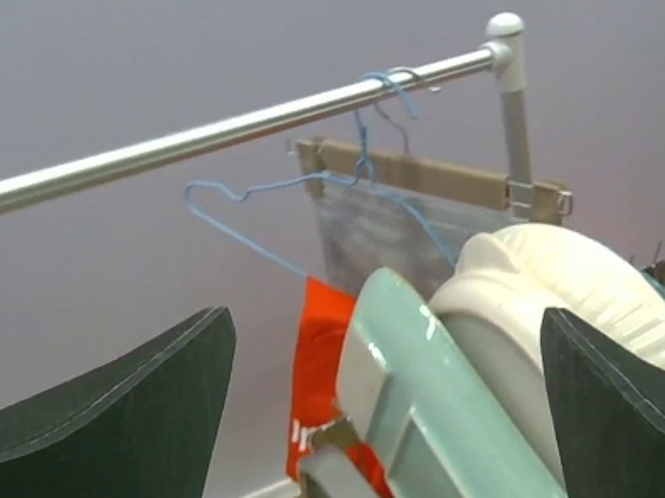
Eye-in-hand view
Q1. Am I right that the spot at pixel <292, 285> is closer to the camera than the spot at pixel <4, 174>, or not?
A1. no

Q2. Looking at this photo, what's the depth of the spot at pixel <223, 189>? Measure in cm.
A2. 71.2

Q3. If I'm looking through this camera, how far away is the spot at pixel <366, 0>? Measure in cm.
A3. 69.9

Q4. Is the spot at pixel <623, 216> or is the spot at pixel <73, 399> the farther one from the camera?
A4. spot at pixel <623, 216>

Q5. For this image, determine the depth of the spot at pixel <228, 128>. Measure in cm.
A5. 45.4

